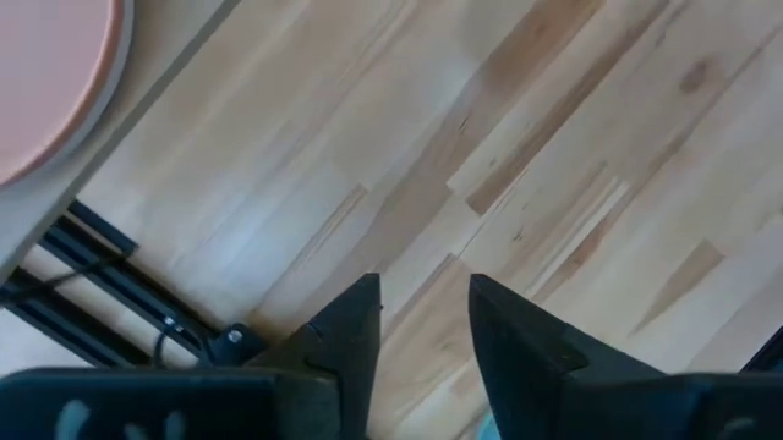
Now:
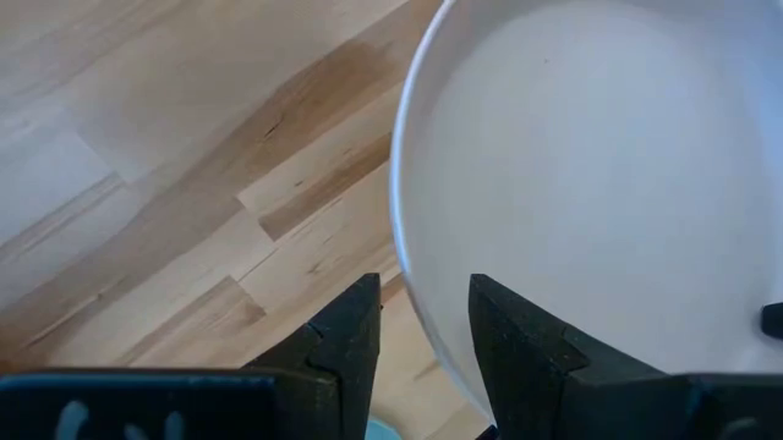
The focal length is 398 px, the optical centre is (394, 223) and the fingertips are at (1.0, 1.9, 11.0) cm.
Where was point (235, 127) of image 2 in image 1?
[436, 128]
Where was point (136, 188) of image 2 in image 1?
[375, 192]
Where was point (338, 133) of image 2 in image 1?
[516, 112]
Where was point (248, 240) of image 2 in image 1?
[461, 219]
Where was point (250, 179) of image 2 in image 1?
[454, 166]
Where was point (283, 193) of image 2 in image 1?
[481, 173]
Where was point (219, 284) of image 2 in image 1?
[444, 261]
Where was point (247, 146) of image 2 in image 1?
[448, 140]
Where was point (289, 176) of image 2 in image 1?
[483, 158]
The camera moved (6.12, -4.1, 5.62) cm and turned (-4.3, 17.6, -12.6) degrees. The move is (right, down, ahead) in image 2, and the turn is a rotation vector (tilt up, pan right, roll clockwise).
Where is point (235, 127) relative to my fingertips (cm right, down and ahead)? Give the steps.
Match in image 1: (436, 128)
Lens distortion: small
Corrected for the turn = (436, 128) rotated by (4.3, -17.6, 12.6) degrees = (337, 93)
Parallax in x = 337 − 235 = 102 px
Pixels from centre = 337 − 394 = -57 px
Depth = (focal length × move right − pixels from centre × move ahead) ÷ parallax = (398 × 6.12 − (-57) × 5.62) ÷ 102 = (2435.76 − (-320.34)) ÷ 102 = 2756.1 ÷ 102 = 27.0 cm
Right of the camera = (x − centre x) × depth ÷ focal length = (235 − 394) × 27.0 ÷ 398 = -10.8 cm
Down from the camera = (y − centre y) × depth ÷ focal length = (127 − 223) × 27.0 ÷ 398 = -6.5 cm
From the fingertips = (right, down, depth) − fingertips = (-10.8, -6.5, 27.0) − (1.0, 1.9, 11.0) = (-11.8, -8.4, 16.0) cm
Between the fingers? no
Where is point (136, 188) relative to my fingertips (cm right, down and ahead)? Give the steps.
Match in image 1: (375, 192)
Lens distortion: small
Corrected for the turn = (375, 192) rotated by (4.3, -17.6, 12.6) degrees = (258, 141)
Parallax in x = 258 − 136 = 122 px
Pixels from centre = 258 − 394 = -136 px
Depth = (focal length × move right − pixels from centre × move ahead) ÷ parallax = (398 × 6.12 − (-136) × 5.62) ÷ 122 = (2435.76 − (-764.32)) ÷ 122 = 3200.08 ÷ 122 = 26.2 cm
Right of the camera ≈ -17.2 cm
Down from the camera ≈ -2.3 cm
From the fingertips = (right, down, depth) − fingertips = (-17.2, -2.3, 26.2) − (1.0, 1.9, 11.0) = (-18.2, -4.2, 15.2) cm
Between the fingers? no
